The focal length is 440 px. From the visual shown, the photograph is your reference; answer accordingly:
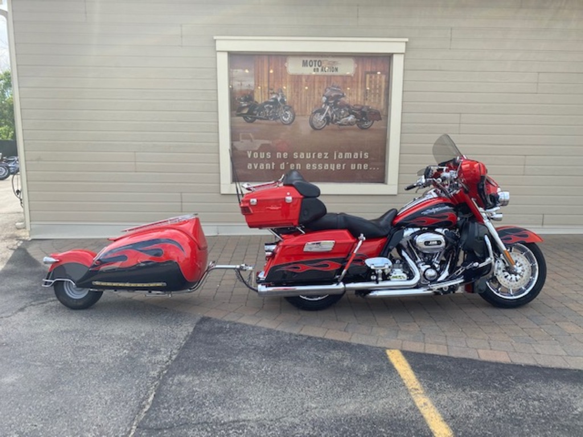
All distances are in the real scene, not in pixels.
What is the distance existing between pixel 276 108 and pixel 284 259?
3818 millimetres

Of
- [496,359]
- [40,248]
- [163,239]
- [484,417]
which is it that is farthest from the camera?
[40,248]

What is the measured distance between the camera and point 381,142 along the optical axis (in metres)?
7.21

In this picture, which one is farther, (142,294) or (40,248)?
(40,248)

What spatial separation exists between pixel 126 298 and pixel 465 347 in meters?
3.35

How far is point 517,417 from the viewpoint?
2660mm

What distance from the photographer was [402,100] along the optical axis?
6941 millimetres

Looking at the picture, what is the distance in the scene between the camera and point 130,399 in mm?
2846

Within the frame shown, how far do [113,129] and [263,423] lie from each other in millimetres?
5705

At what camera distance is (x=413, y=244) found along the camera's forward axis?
158 inches

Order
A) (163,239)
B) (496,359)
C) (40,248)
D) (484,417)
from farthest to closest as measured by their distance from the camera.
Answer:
(40,248) > (163,239) > (496,359) > (484,417)

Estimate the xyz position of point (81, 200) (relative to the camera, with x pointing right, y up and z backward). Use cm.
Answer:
(-337, 29, -714)

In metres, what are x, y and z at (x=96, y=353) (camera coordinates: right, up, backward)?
(-1.52, -1.05, -3.47)

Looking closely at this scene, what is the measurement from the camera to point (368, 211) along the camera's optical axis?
7289 mm

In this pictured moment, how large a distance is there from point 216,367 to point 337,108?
196 inches

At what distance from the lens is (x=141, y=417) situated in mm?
2658

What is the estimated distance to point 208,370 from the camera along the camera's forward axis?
3.21 meters

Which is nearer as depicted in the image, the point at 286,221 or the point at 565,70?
the point at 286,221

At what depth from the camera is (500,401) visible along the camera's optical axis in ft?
9.25

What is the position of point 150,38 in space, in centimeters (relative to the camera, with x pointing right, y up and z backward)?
(-215, 273, -675)

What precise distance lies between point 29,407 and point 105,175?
16.1 feet

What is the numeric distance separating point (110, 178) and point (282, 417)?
220 inches

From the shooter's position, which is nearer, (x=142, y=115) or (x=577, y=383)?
(x=577, y=383)
